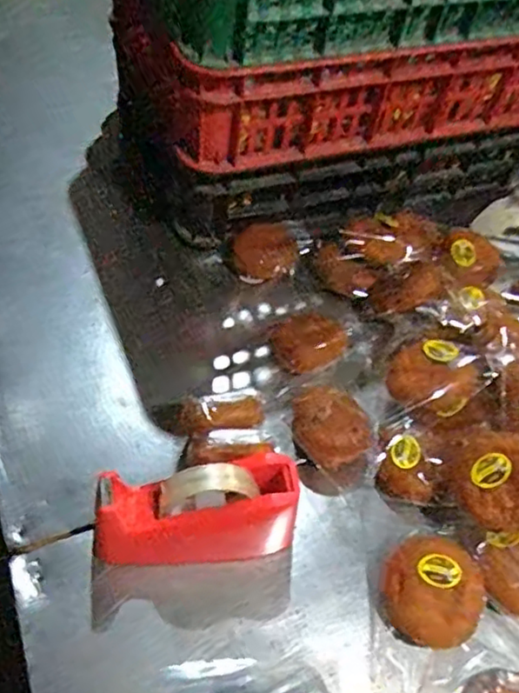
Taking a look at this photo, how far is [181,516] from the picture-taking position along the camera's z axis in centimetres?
60.4

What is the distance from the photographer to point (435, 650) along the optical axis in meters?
0.608

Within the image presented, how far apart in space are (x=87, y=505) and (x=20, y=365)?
8.31 inches

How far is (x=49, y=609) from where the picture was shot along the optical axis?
2.000ft

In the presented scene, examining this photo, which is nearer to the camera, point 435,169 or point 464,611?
point 464,611

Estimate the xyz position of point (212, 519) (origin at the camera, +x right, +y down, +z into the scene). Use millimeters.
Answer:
(-46, 168, 608)

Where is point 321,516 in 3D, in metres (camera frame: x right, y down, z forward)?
(0.069, 0.190, 0.702)

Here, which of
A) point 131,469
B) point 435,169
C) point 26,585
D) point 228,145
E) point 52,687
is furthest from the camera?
point 435,169

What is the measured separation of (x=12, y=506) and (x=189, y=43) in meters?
0.544

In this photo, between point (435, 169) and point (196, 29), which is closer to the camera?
point (196, 29)

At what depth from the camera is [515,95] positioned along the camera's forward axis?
941mm

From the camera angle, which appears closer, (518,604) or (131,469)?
(518,604)

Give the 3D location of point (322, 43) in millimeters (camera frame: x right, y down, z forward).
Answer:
(71, -341, 742)

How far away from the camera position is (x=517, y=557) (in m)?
0.637

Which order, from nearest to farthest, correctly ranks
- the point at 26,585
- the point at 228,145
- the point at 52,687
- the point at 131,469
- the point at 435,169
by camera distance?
the point at 52,687 < the point at 26,585 < the point at 131,469 < the point at 228,145 < the point at 435,169

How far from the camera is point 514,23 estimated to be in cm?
84.2

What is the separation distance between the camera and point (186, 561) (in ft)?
2.150

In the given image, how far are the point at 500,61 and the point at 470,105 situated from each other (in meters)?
0.064

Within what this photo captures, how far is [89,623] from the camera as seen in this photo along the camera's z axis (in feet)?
1.994

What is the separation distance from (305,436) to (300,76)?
0.419 meters

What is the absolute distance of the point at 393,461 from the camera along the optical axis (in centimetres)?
71.5

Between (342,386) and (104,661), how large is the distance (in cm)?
41.9

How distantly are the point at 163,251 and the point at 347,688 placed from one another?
58.3 centimetres
